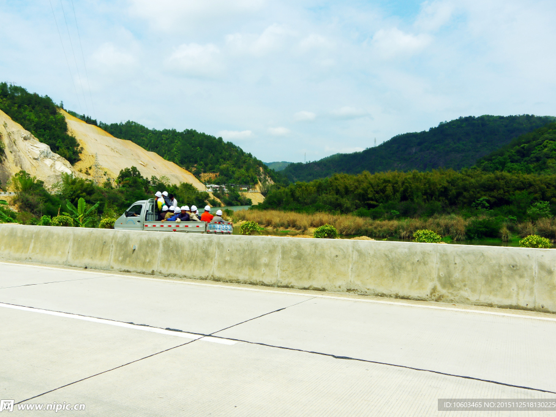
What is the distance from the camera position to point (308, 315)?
21.9 ft

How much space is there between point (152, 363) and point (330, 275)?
473cm

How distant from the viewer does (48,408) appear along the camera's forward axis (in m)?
3.51

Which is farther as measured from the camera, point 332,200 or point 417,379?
point 332,200

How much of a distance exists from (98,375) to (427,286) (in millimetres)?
5661

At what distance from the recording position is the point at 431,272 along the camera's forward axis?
25.7 feet

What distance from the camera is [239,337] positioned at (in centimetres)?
546

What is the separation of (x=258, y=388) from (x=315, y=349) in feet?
4.14

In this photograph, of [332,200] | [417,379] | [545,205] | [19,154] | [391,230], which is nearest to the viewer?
[417,379]

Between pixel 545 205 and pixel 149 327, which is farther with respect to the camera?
pixel 545 205

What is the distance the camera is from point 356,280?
8359 millimetres

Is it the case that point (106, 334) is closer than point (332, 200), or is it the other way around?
point (106, 334)

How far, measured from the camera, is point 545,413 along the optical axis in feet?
11.5

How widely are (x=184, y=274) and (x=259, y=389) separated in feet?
21.2

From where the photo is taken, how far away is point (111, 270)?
438 inches

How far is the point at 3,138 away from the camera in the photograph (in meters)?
73.0

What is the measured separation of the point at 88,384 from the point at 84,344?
1.29 metres

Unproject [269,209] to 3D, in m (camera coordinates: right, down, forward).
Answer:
(-1.15, 0.08, 56.39)

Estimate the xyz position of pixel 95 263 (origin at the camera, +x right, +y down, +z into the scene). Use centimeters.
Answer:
(-479, 145, 1145)

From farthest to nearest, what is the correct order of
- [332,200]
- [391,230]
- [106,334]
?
[332,200], [391,230], [106,334]

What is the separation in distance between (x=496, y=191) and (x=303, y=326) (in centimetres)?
4404

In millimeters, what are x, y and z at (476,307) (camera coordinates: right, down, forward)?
(3295, 1636, 7371)

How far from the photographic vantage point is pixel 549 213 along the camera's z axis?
38.9m
